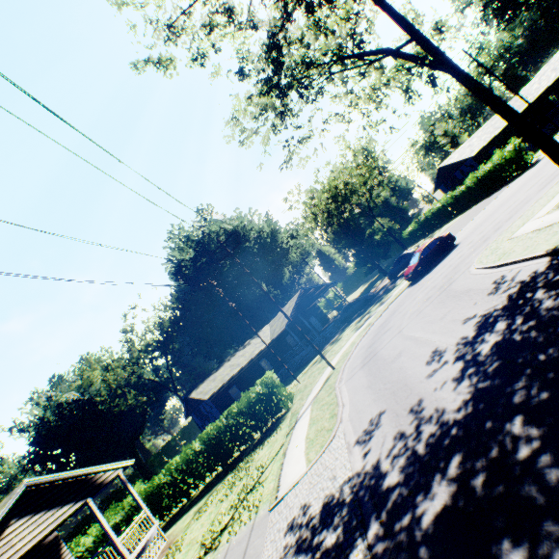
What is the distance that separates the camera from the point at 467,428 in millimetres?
6339

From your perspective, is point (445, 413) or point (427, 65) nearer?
point (445, 413)

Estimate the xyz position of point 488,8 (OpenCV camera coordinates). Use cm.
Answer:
(4666, -6069, 6823)

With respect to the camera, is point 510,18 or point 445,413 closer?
point 445,413

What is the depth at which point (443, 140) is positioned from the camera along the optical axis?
7139 centimetres

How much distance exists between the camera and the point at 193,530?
49.1 feet

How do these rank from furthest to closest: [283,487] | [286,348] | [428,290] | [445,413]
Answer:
[286,348], [428,290], [283,487], [445,413]

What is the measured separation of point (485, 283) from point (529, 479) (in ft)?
31.6

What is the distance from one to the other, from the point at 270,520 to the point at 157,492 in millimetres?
15294

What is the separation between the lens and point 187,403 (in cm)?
3864

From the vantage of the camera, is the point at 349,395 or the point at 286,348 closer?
the point at 349,395

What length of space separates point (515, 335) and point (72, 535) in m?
74.5

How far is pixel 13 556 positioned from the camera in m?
11.5

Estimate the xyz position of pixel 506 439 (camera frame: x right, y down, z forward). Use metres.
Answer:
(3.92, 2.77, 5.39)

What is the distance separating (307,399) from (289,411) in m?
2.49

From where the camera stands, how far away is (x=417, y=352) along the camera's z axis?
1185cm

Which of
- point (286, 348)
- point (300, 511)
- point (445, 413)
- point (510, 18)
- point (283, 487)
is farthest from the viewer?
point (510, 18)

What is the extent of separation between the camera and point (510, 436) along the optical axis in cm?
539

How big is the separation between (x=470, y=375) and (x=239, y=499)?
11228mm

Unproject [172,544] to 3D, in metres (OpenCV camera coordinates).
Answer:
(-5.45, 13.40, 15.81)

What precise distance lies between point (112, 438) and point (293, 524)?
6609 cm

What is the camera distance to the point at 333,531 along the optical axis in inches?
268

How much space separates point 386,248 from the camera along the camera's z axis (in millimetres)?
60455
